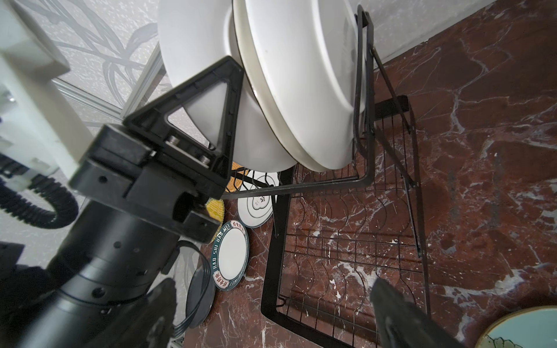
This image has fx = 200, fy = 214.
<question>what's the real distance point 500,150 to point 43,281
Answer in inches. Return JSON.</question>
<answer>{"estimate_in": 20.2}</answer>
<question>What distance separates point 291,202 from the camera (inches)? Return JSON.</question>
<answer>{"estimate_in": 21.6}</answer>
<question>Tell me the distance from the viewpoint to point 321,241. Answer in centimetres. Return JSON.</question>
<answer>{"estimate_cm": 45.1}</answer>
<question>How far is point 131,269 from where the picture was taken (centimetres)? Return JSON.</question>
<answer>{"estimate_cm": 11.2}</answer>
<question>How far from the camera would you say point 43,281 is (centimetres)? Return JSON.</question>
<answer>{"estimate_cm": 10.2}</answer>
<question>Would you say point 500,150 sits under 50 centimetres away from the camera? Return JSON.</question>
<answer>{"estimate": true}</answer>
